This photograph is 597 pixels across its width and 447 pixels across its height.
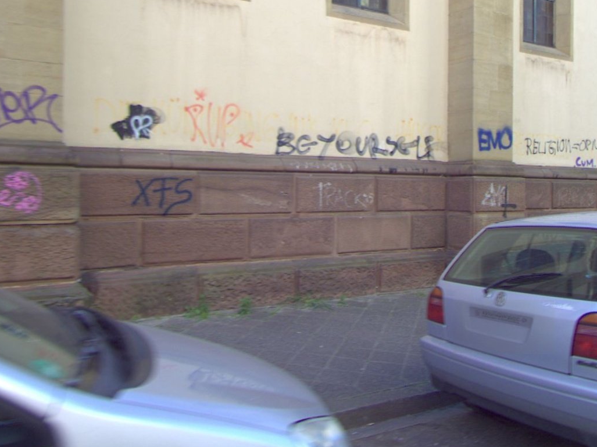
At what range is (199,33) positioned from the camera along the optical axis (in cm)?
632

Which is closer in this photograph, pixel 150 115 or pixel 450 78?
pixel 150 115

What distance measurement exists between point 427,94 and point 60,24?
190 inches

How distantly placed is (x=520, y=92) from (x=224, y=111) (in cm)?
508

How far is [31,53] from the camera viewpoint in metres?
5.10

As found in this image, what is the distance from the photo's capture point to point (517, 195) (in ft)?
26.6

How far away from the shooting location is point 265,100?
6746mm

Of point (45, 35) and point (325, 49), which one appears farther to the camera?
point (325, 49)

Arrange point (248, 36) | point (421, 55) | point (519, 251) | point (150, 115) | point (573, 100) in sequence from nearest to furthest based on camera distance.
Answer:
point (519, 251) → point (150, 115) → point (248, 36) → point (421, 55) → point (573, 100)

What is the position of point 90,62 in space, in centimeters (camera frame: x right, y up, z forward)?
(-211, 158, 578)

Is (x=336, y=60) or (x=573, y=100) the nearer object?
(x=336, y=60)

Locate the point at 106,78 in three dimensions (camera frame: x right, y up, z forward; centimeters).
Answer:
(-198, 145, 589)

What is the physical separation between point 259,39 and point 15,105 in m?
2.83

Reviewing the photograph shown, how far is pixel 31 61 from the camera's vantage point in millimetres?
5081

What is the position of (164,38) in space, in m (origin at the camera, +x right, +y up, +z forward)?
(-1.44, 1.92, 6.10)

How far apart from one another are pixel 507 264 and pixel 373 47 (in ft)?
15.9

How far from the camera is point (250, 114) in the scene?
668 cm

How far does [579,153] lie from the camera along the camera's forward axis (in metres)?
9.77

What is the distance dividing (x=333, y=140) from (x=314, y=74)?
840 millimetres

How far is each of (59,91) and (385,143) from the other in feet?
13.4

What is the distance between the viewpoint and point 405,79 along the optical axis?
777cm

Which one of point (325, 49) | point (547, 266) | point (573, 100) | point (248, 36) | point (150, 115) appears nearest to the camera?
point (547, 266)

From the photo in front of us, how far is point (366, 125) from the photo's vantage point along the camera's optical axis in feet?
24.7
